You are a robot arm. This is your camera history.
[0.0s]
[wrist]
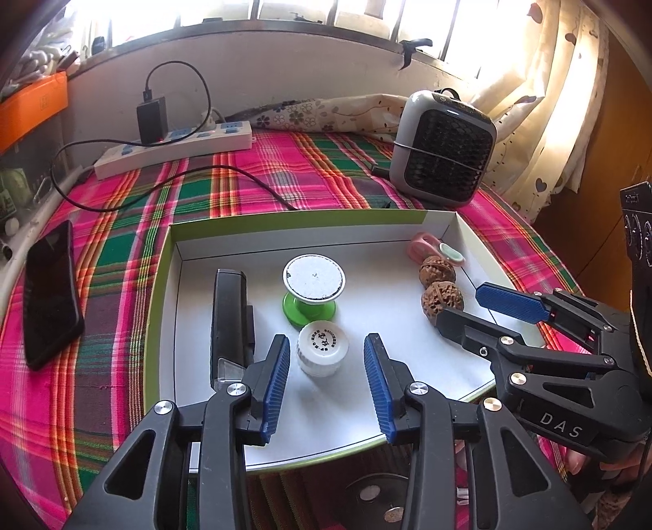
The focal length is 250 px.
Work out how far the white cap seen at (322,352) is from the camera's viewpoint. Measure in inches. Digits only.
5
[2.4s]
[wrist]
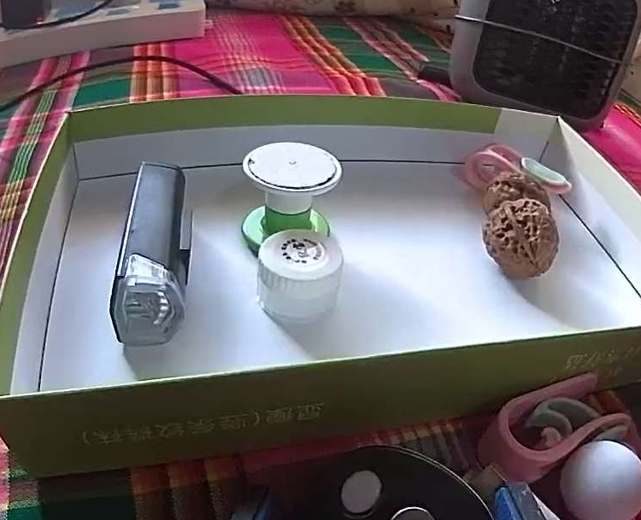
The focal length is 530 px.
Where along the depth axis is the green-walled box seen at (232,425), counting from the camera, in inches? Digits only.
5
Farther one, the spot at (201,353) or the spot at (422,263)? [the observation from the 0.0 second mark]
spot at (422,263)
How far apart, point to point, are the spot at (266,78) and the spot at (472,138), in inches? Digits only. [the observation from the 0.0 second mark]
14
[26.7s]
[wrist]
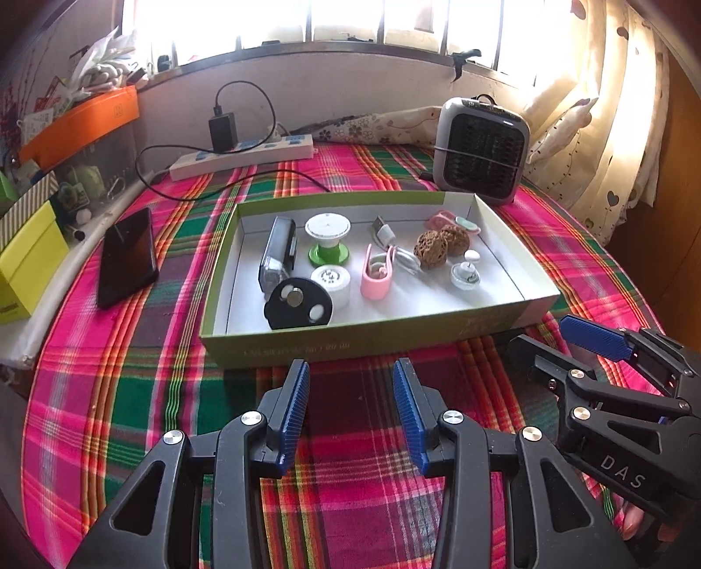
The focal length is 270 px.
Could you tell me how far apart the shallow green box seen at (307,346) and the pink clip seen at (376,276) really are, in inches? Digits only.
3
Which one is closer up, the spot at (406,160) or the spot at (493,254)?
spot at (493,254)
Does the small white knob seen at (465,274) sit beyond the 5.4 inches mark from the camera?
Yes.
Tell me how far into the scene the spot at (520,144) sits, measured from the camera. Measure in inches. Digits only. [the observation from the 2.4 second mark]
10
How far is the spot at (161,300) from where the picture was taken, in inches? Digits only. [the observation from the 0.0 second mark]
5
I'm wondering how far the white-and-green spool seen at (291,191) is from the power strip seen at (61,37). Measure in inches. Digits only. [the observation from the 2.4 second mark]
12
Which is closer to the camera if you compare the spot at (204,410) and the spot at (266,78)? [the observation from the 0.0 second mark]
spot at (204,410)
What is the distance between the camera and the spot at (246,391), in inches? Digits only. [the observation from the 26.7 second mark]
6
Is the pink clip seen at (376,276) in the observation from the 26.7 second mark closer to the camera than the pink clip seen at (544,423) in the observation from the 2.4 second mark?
No.
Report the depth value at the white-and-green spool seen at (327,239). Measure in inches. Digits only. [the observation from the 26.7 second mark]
7
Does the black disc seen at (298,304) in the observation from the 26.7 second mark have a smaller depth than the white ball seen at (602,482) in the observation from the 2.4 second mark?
No.
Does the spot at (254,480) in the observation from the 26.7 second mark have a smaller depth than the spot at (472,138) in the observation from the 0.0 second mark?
Yes.
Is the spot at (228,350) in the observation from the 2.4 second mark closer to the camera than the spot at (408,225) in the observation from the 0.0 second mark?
Yes.
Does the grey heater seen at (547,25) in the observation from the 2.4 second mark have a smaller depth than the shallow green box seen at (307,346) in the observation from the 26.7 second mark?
No.
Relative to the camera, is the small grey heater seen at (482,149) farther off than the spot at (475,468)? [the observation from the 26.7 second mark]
Yes.
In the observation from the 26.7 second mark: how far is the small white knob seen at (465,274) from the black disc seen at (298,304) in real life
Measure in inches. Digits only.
5
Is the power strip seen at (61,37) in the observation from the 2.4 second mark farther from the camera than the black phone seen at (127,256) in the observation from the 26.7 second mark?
Yes.
